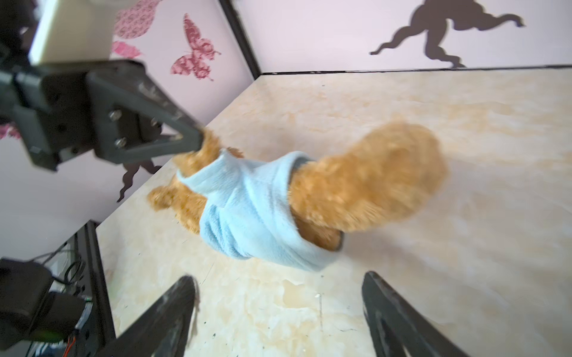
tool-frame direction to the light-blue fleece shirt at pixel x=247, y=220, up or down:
down
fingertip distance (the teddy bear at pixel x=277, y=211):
2.7 inches
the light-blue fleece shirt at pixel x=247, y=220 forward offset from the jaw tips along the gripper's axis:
2.9 inches
